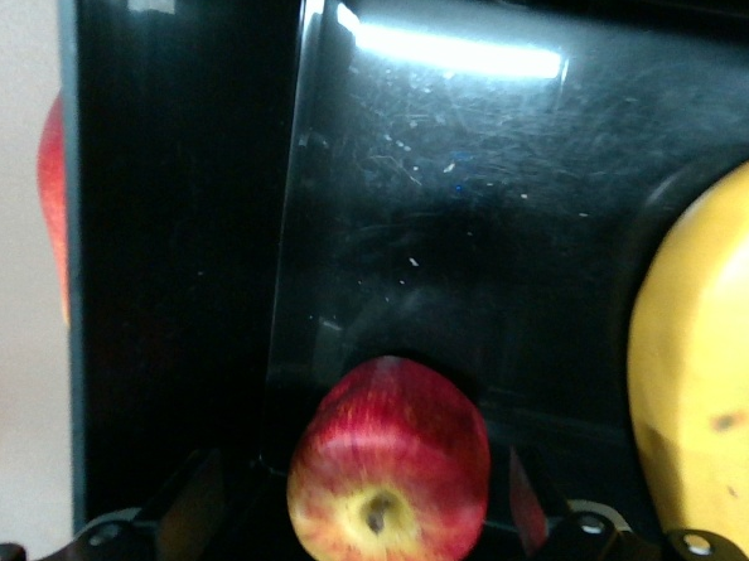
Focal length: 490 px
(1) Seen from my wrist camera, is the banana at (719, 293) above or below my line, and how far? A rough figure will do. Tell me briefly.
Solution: Go 6 cm up.
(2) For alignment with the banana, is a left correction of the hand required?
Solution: no
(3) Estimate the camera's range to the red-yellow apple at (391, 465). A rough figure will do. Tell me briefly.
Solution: Estimated at 15 cm.
